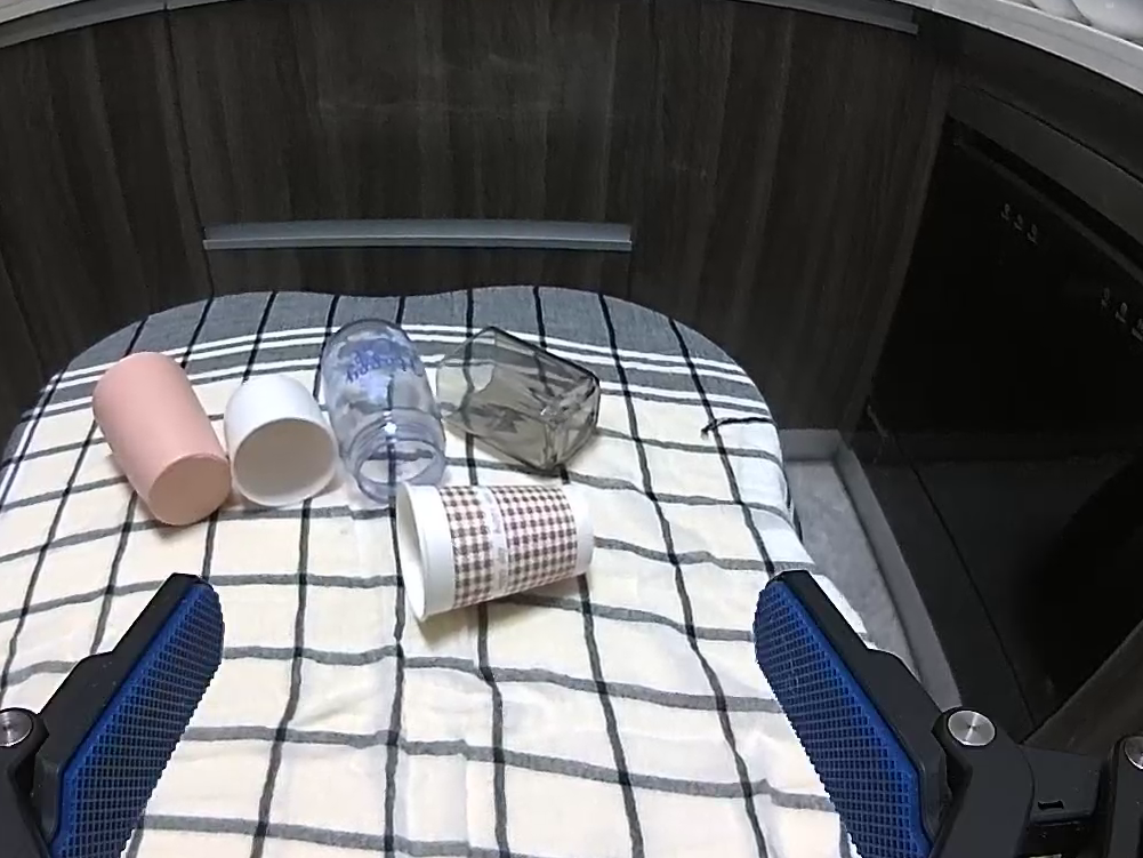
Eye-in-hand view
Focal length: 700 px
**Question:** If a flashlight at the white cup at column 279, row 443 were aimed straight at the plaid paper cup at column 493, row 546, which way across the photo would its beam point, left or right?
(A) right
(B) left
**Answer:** A

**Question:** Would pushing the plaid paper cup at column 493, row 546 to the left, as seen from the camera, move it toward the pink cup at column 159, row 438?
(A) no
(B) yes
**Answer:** B

